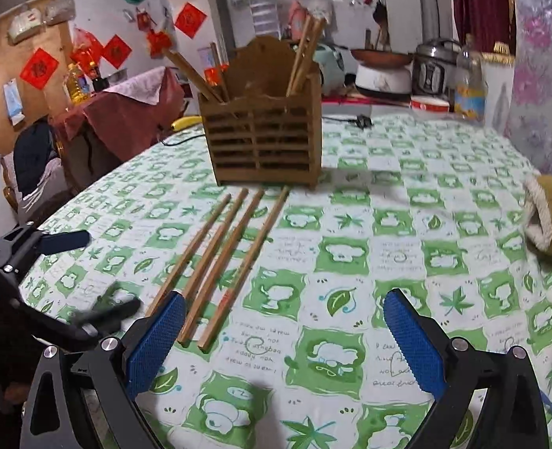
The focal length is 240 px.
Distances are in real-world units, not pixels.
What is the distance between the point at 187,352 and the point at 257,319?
5.6 centimetres

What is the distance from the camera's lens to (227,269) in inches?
8.05

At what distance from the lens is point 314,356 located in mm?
134

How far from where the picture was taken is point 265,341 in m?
0.15

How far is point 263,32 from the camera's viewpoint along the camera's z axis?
5.505ft

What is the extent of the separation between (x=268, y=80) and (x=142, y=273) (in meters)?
0.28

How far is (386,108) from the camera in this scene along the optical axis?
2.226 feet

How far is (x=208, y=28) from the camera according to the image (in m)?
1.77

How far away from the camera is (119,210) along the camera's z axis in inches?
12.56

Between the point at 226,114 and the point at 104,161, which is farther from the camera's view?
the point at 104,161

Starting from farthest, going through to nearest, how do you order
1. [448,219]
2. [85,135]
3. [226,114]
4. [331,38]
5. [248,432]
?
[331,38] > [85,135] > [226,114] > [448,219] > [248,432]

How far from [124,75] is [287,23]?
4.691 feet

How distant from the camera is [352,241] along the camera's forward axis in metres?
0.21

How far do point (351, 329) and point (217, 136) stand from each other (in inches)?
10.44

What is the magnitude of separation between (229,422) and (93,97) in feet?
5.82

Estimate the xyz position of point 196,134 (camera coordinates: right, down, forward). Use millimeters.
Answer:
(-224, -251, 627)

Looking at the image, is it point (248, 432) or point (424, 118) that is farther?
point (424, 118)

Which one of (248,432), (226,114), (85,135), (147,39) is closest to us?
(248,432)

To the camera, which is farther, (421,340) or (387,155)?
(387,155)

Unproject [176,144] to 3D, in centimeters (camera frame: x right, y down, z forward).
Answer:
(-26.0, -20.7, 57.1)

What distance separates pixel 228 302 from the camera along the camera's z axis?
0.579ft

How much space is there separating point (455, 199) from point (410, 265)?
0.14 meters

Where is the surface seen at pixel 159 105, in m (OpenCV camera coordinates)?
(-0.925, -0.928, 1.600)
